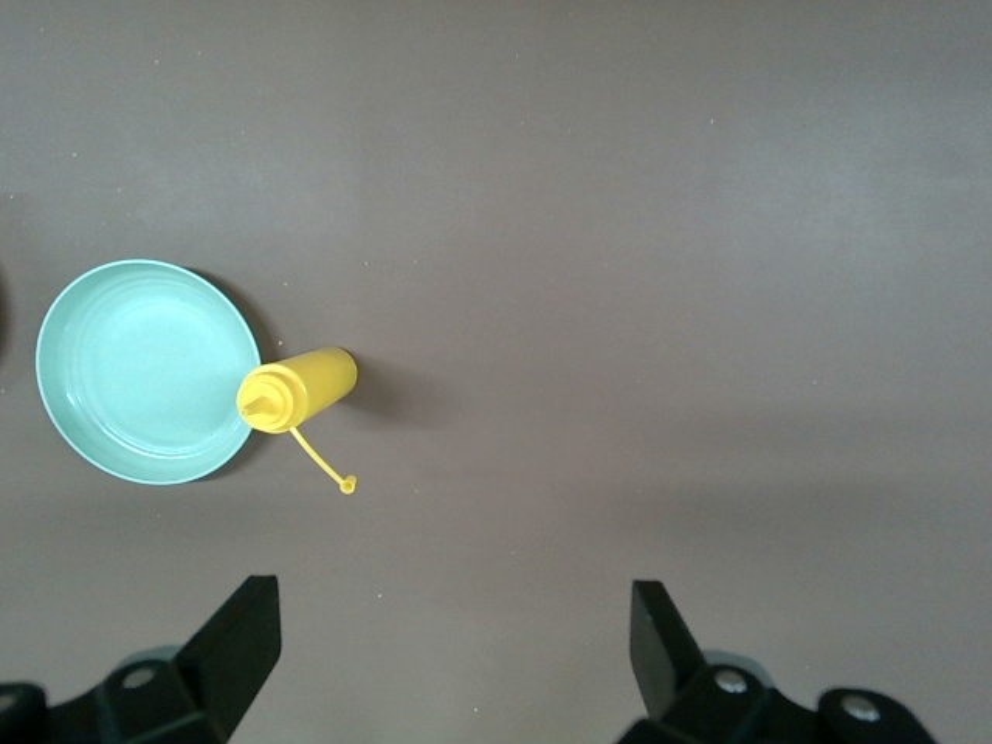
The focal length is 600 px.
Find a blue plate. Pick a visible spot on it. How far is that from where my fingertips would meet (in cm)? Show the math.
Where the fingertips would meet: pixel (460, 593), depth: about 16.4 cm
Blue plate: pixel (146, 352), depth: about 53.3 cm
Forward = object depth - fingertip depth = 53.3 - 16.4 = 36.9 cm
Right of the fingertips: about -30.5 cm
Down from the fingertips: about -7.9 cm
Distance = sqrt(forward^2 + right^2 + down^2) = sqrt(36.9^2 + (-30.5)^2 + (-7.9)^2) = 48.5 cm
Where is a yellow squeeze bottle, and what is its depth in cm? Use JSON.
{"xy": [287, 391], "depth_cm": 38.7}
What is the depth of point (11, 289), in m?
0.534
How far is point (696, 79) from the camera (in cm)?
49.2
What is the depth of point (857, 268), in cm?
51.3
